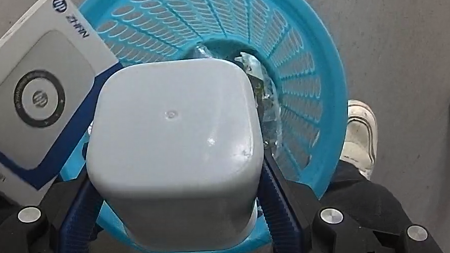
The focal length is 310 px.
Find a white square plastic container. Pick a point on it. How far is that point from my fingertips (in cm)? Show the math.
Where the fingertips would meet: at (183, 167), depth ≈ 12.9 cm
White square plastic container: at (173, 130), depth ≈ 9.3 cm
Ahead = object depth − fingertip depth = 9.3 − 12.9 = -3.6 cm
Right of the fingertips ≈ -0.3 cm
Down from the fingertips ≈ -2.2 cm
Straight-line distance = √(ahead² + right² + down²) = √((-3.6)² + (-0.3)² + (-2.2)²) = 4.2 cm
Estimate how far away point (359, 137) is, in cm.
38.2
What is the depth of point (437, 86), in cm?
38.3
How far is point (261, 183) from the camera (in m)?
0.101
